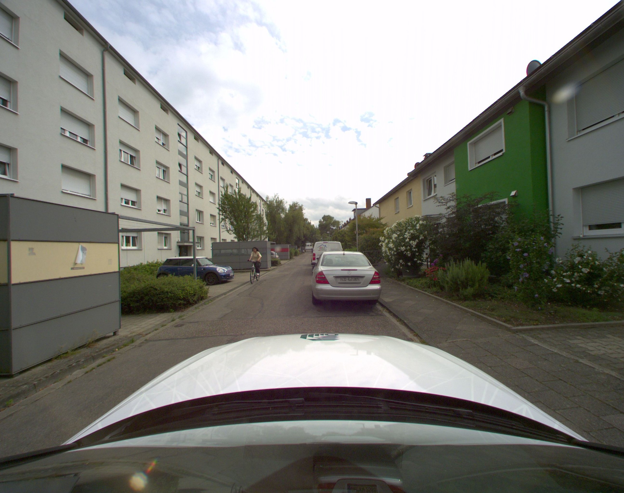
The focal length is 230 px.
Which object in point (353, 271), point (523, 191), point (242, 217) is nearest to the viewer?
point (353, 271)

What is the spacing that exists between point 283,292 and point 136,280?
13.8ft

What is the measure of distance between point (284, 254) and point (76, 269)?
103 feet

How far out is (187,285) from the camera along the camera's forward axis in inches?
255

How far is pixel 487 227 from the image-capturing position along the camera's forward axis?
7.03 m

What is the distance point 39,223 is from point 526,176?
10983mm

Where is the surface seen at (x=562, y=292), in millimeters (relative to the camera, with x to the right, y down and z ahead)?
(5101, 975, 4850)

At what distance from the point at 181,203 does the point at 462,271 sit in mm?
23139

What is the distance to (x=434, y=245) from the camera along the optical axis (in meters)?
8.48

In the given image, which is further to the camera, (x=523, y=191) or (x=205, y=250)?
(x=205, y=250)

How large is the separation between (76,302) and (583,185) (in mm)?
11221

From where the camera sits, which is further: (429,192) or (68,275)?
(429,192)

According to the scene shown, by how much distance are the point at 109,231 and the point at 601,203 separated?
11.1m

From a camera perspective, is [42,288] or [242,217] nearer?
[42,288]

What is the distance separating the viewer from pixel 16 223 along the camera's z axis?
297 cm

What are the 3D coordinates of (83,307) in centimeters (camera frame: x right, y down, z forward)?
(-378, 100, 379)

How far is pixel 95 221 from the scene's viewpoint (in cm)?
405

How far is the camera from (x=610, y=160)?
545cm

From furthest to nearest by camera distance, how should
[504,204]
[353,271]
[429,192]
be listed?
[429,192], [504,204], [353,271]

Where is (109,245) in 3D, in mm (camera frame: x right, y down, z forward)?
(-3828, 2, 4322)

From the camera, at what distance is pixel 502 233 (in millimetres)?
6350

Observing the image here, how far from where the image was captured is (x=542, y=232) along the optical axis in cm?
552

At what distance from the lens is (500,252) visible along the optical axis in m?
6.01
